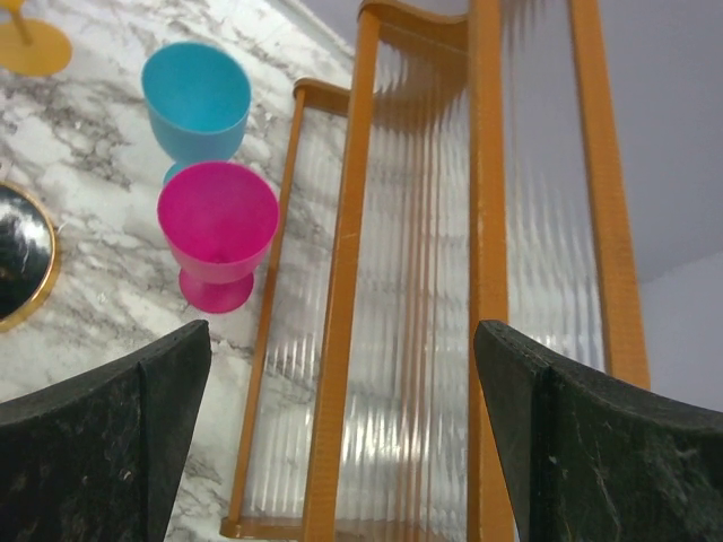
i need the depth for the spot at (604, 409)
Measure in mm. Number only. 74
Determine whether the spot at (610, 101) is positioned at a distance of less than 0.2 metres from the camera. No
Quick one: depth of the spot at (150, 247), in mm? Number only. 454
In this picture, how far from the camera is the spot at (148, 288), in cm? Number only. 44
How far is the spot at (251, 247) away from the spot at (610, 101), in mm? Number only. 297
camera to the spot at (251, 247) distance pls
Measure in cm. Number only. 39
